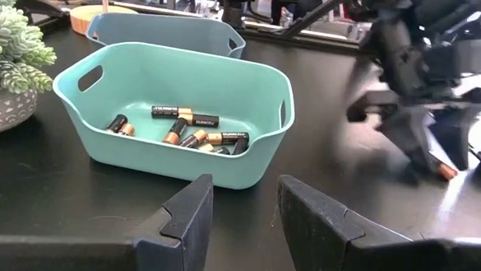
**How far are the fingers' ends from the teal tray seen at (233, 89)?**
Close to 237 millimeters.

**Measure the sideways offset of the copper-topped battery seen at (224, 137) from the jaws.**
8 millimeters to the left, roughly.

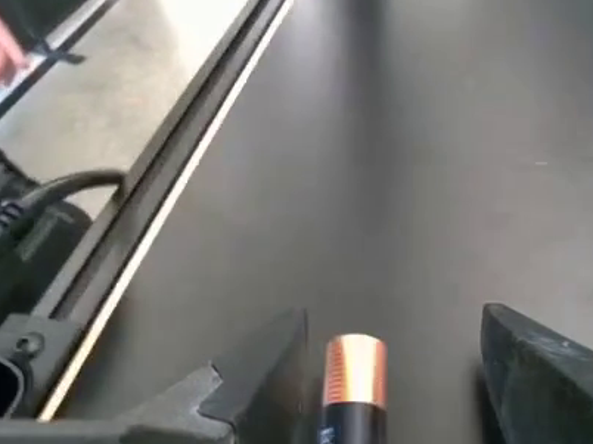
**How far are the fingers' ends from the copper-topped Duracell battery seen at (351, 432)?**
Close to 25 millimeters.

